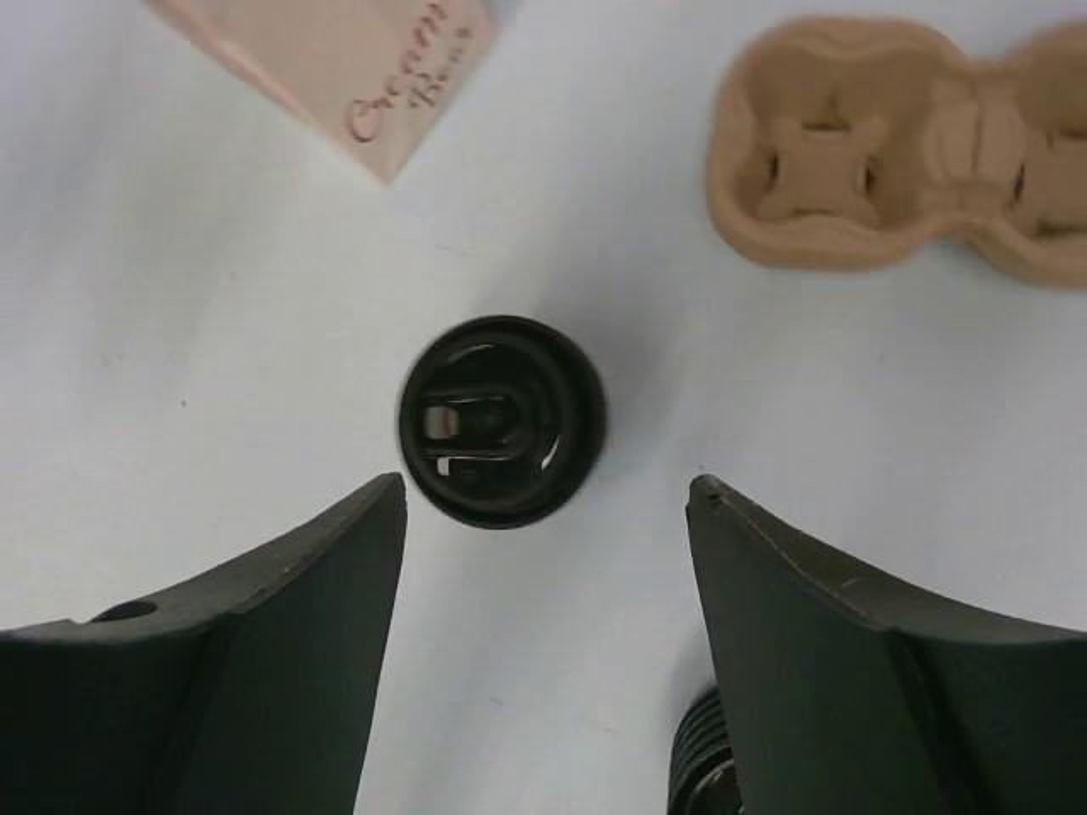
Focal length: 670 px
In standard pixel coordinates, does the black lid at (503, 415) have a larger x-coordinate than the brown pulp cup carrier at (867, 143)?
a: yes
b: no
b: no
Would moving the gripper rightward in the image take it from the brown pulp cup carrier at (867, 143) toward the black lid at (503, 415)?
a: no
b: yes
a: no
